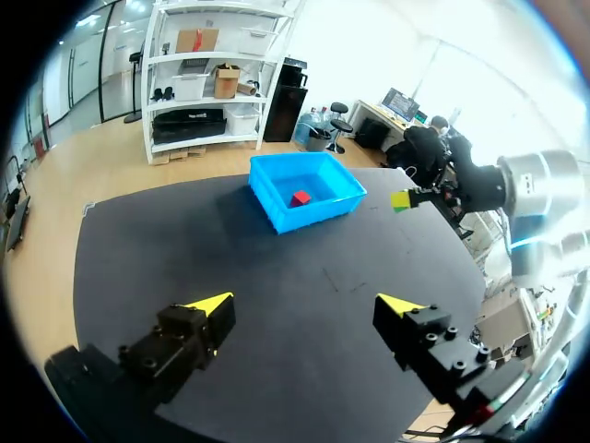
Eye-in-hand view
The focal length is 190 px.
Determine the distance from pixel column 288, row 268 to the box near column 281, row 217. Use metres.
Approx. 0.089 m
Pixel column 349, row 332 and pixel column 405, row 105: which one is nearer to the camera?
Pixel column 349, row 332
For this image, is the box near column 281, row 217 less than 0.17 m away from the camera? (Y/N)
N
